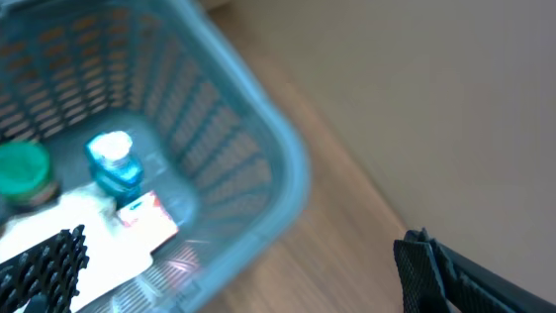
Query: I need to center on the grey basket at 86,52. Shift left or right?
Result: Left
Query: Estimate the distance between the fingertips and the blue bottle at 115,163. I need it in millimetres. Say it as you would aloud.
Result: Three hundred seven millimetres
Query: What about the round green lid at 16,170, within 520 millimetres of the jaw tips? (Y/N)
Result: Y
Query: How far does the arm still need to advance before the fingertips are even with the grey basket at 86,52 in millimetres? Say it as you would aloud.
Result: Three hundred seven millimetres
